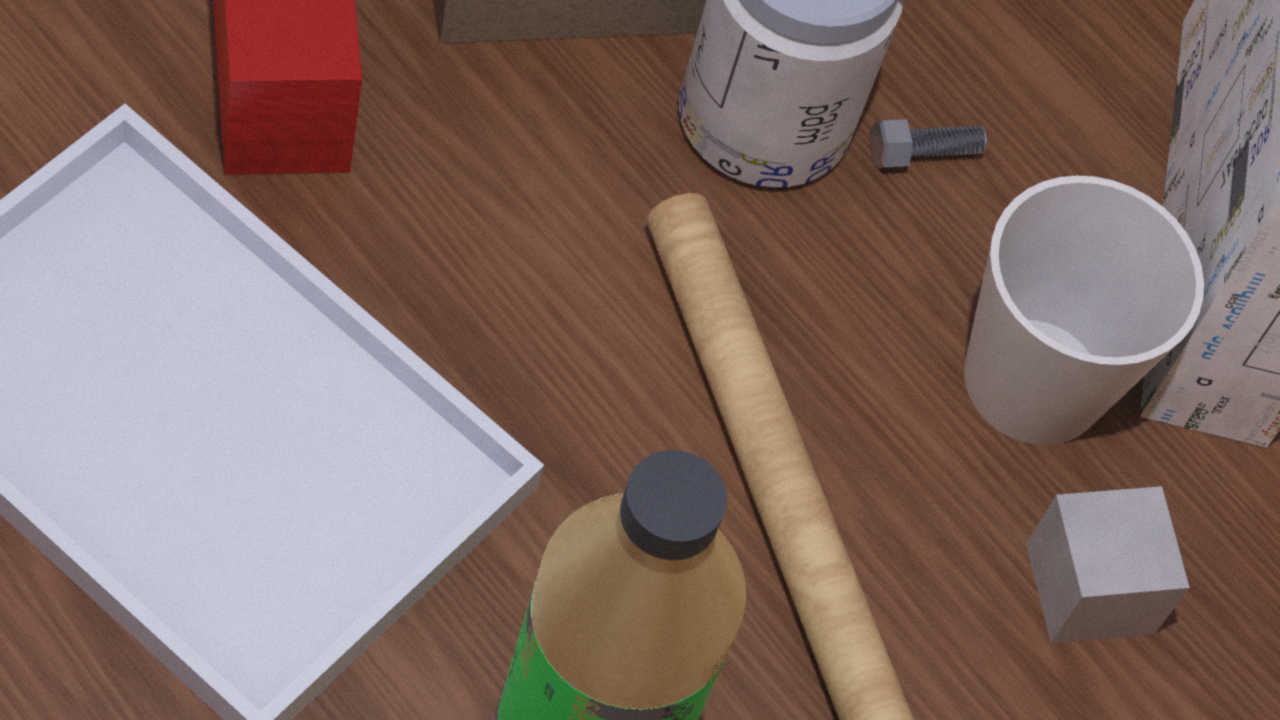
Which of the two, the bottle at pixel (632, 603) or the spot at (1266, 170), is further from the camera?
The spot at (1266, 170).
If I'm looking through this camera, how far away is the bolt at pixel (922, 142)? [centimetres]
Roughly 117.9 cm.
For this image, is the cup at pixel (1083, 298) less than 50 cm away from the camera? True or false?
False.
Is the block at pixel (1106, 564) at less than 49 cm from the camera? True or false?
False.
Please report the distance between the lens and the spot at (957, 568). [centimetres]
Roughly 110.3 cm.
